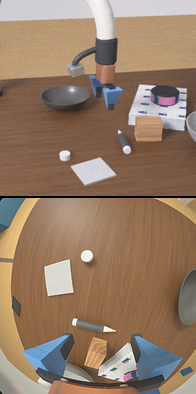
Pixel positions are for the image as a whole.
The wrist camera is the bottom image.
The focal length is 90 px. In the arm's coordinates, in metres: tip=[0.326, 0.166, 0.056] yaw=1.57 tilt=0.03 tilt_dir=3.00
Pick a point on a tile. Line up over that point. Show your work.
Tile: pixel (58, 278)
Where the gripper would land: (105, 308)
Error right in the picture ~ -0.106 m
Error up in the picture ~ 0.073 m
Picture right, in the arm's axes = (cos(yaw), sin(yaw)) = (cos(1.57), sin(1.57)) = (0.001, 1.000)
Picture up, in the arm's axes = (-sin(yaw), cos(yaw)) = (-1.000, 0.001)
Move = error right * picture right + error up * picture up = -0.106 * (0.001, 1.000) + 0.073 * (-1.000, 0.001) = (-0.073, -0.106) m
Target = tip + move = (0.326, 0.166) + (-0.073, -0.106) = (0.253, 0.060) m
Distance to move = sqrt((-0.073)**2 + (-0.106)**2) = 0.129 m
Lined up before the move (within 0.02 m)? 0.129 >= 0.02, so no
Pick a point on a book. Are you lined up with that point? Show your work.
Book: pixel (118, 364)
Where the gripper would land: (105, 308)
Error right in the picture ~ 0.034 m
Error up in the picture ~ -0.160 m
Picture right, in the arm's axes = (cos(yaw), sin(yaw)) = (cos(1.57), sin(1.57)) = (0.001, 1.000)
Picture up, in the arm's axes = (-sin(yaw), cos(yaw)) = (-1.000, 0.001)
Move = error right * picture right + error up * picture up = 0.034 * (0.001, 1.000) + (-0.160) * (-1.000, 0.001) = (0.160, 0.034) m
Target = tip + move = (0.326, 0.166) + (0.160, 0.034) = (0.486, 0.200) m
Distance to move = sqrt(0.160**2 + 0.034**2) = 0.164 m
Lined up (within 0.02 m)? 0.164 >= 0.02, so no
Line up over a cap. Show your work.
Cap: pixel (87, 256)
Where the gripper would land: (105, 308)
Error right in the picture ~ -0.033 m
Error up in the picture ~ 0.113 m
Picture right, in the arm's axes = (cos(yaw), sin(yaw)) = (cos(1.57), sin(1.57)) = (0.001, 1.000)
Picture up, in the arm's axes = (-sin(yaw), cos(yaw)) = (-1.000, 0.001)
Move = error right * picture right + error up * picture up = -0.033 * (0.001, 1.000) + 0.113 * (-1.000, 0.001) = (-0.113, -0.033) m
Target = tip + move = (0.326, 0.166) + (-0.113, -0.033) = (0.213, 0.133) m
Distance to move = sqrt((-0.113)**2 + (-0.033)**2) = 0.118 m
Lined up before the move (within 0.02 m)? 0.118 >= 0.02, so no
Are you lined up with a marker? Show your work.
Marker: pixel (91, 326)
Where the gripper would land: (105, 308)
Error right in the picture ~ -0.032 m
Error up in the picture ~ -0.036 m
Picture right, in the arm's axes = (cos(yaw), sin(yaw)) = (cos(1.57), sin(1.57)) = (0.001, 1.000)
Picture up, in the arm's axes = (-sin(yaw), cos(yaw)) = (-1.000, 0.001)
Move = error right * picture right + error up * picture up = -0.032 * (0.001, 1.000) + (-0.036) * (-1.000, 0.001) = (0.036, -0.032) m
Target = tip + move = (0.326, 0.166) + (0.036, -0.032) = (0.362, 0.134) m
Distance to move = sqrt(0.036**2 + (-0.032)**2) = 0.048 m
Lined up (within 0.02 m)? 0.048 >= 0.02, so no
